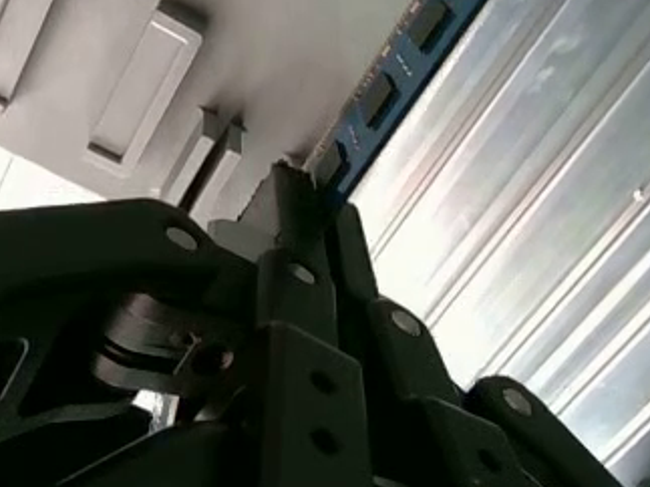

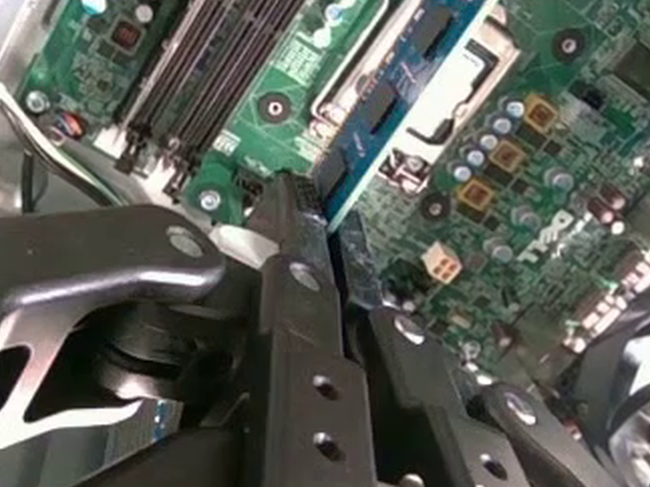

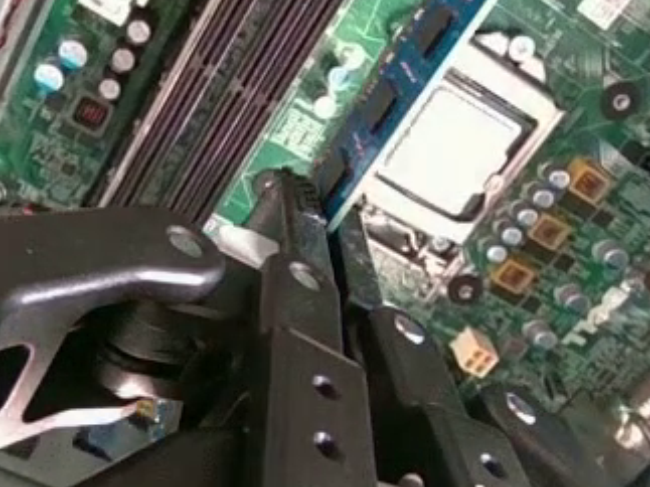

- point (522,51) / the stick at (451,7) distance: 77 millimeters
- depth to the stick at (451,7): 161 millimeters
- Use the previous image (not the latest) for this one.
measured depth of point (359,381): 101 millimeters
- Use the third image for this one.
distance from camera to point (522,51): 231 millimeters
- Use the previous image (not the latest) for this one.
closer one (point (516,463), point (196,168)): Point (516,463)
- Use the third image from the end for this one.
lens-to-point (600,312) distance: 342 millimeters
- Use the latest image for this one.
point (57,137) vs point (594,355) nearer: Point (57,137)
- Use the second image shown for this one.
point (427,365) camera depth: 120 millimeters
